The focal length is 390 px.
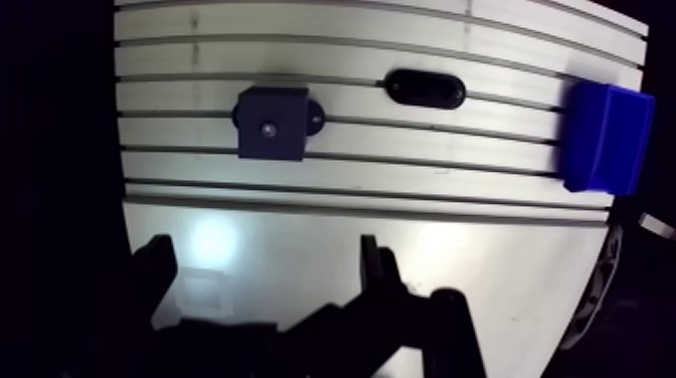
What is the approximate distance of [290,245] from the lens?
1.801 ft

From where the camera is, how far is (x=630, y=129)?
449 mm

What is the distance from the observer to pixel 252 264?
560mm

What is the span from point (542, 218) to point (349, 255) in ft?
1.030

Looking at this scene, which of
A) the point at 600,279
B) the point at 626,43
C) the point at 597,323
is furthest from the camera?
the point at 597,323

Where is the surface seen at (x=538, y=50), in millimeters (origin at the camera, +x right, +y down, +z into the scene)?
(281, -204, 446)

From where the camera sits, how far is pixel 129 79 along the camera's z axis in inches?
18.13

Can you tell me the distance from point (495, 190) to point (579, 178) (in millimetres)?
131

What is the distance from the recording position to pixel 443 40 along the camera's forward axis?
44.5 cm

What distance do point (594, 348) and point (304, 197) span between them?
263.0 cm

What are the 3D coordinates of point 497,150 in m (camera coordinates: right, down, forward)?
(0.229, -0.069, 0.505)

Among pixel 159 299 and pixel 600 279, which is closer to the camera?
pixel 159 299

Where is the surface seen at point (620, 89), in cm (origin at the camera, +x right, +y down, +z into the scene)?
(38.0, -14.6, 39.3)

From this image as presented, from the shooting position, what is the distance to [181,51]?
44.4 centimetres

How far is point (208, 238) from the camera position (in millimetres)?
540

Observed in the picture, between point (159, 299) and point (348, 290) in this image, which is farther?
point (348, 290)

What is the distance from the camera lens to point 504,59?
0.454 m

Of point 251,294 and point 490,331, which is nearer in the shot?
point 251,294

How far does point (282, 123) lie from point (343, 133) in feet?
0.341

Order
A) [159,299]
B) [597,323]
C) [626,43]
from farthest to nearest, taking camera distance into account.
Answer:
[597,323]
[626,43]
[159,299]

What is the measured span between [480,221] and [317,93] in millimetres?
295

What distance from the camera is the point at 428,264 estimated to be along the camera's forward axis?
0.563 meters

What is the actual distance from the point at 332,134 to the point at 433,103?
0.135 metres
